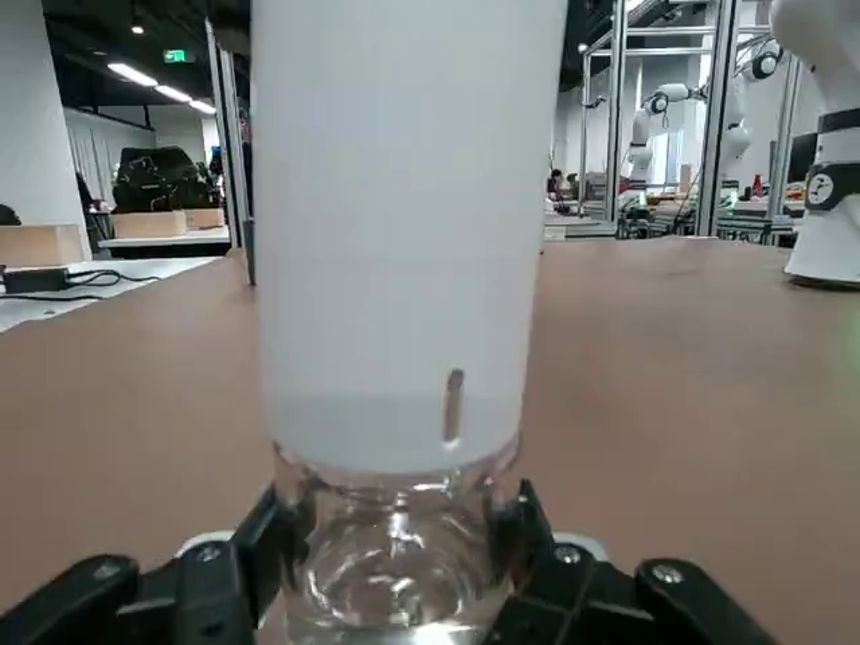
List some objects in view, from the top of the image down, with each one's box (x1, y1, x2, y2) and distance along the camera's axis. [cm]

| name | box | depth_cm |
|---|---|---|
| cardboard box | [112, 211, 188, 239] | 215.7 |
| cardboard box | [0, 224, 87, 267] | 122.6 |
| black power adapter | [0, 267, 74, 294] | 87.0 |

